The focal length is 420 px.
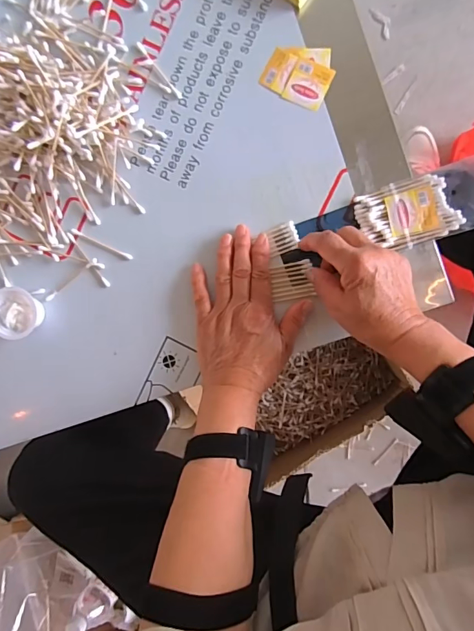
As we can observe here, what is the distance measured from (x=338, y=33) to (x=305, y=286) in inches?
9.90

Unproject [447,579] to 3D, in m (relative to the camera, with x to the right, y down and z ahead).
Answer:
(0.116, 0.145, 0.221)

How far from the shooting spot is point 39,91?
429 mm

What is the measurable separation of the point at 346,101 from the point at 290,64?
6.8cm

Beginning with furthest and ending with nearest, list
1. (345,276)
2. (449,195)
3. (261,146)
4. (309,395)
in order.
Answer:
(309,395) → (261,146) → (449,195) → (345,276)

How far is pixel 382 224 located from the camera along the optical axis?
40.6cm

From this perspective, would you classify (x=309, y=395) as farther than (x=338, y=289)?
Yes

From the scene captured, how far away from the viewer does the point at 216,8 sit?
0.439 metres

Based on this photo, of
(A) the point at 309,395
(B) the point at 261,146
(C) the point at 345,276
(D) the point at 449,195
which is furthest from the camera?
(A) the point at 309,395

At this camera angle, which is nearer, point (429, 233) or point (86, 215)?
point (429, 233)

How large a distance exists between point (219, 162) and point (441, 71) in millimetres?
663

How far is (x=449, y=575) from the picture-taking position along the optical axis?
8.80 inches

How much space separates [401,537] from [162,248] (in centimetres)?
34.2

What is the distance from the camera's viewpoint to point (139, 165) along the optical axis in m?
0.446

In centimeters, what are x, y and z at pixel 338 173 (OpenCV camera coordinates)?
(10.2, -14.2, 42.2)

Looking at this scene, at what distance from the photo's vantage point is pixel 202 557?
296mm

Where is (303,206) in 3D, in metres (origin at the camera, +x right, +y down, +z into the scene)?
(0.068, -0.111, 0.428)

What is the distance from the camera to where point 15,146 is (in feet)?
1.453

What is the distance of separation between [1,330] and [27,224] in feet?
0.387

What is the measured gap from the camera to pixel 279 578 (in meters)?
0.338

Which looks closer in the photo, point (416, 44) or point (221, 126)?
point (221, 126)

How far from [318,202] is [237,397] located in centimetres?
21.0

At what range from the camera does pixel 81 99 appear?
437 mm
